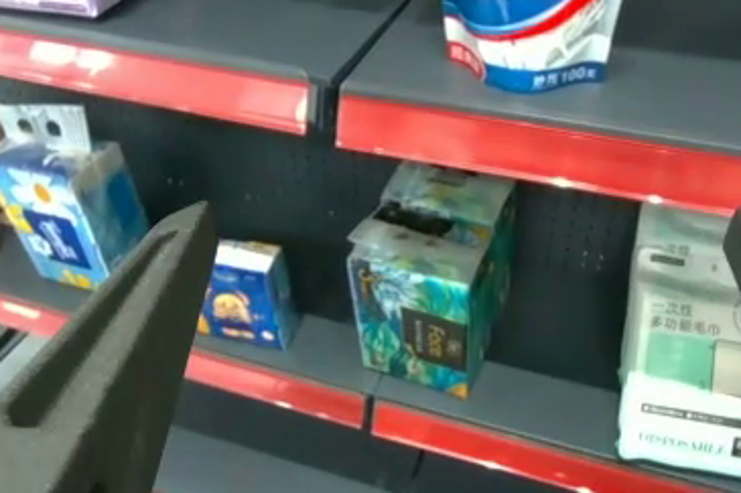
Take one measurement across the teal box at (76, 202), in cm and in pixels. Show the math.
True span ≈ 14.5 cm
Endpoints: (16, 231), (130, 177)
Span in pixels = √((130 - 16)² + (231 - 177)²) = 126 px
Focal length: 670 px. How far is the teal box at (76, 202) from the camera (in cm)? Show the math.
Depth = focal length × true span / span in pixels = 670 × 14.5 / 126 = 77.1 cm
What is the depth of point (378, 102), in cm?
48.2
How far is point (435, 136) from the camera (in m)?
0.479
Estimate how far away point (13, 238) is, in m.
0.880
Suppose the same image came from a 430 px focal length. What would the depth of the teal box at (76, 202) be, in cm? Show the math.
Depth = focal length × true span / span in pixels = 430 × 14.5 / 126 = 49.5 cm
